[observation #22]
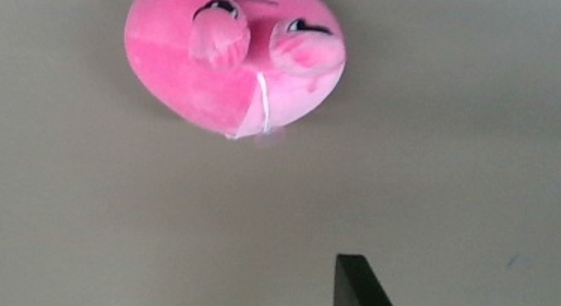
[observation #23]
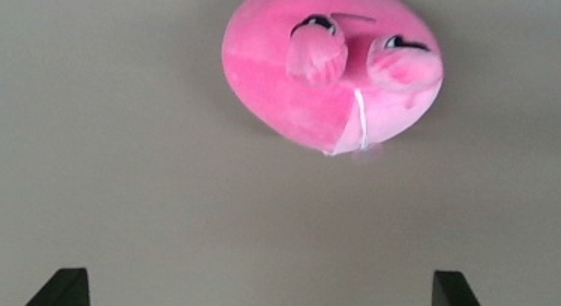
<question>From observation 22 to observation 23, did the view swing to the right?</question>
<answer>no</answer>
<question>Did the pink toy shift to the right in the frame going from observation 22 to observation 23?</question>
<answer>yes</answer>
